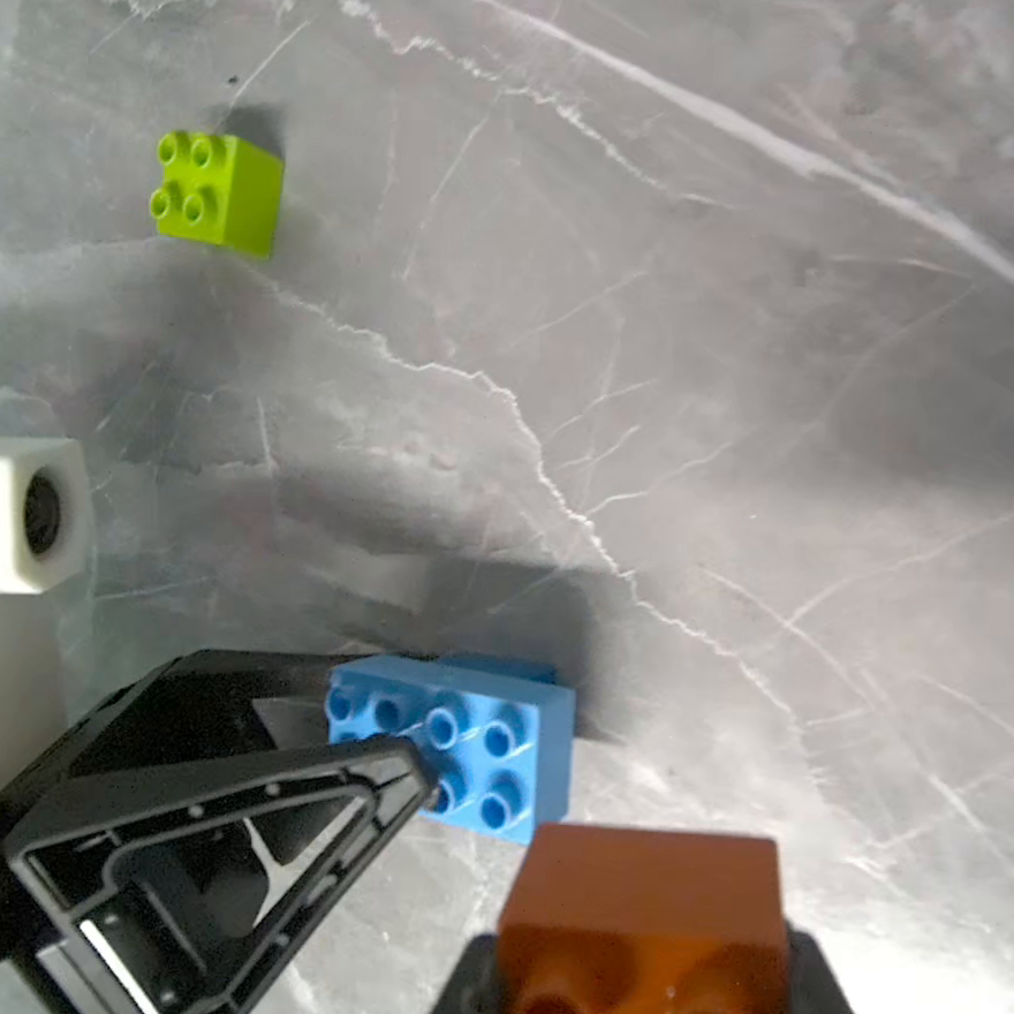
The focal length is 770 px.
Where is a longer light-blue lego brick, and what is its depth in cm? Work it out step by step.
Location: (496, 735)
Endpoints: (327, 727), (571, 764)
Span in the image = √((571 − 327)² + (764 − 727)²) = 247 px
Real span ≈ 6.6 cm
Distance from the camera = focal length × real span / span in the image = 770 × 6.6 / 247 = 20.6 cm
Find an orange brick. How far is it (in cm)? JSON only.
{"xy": [645, 1000], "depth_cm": 8.2}
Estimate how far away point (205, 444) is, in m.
0.278
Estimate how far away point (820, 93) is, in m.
0.191
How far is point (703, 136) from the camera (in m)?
0.203
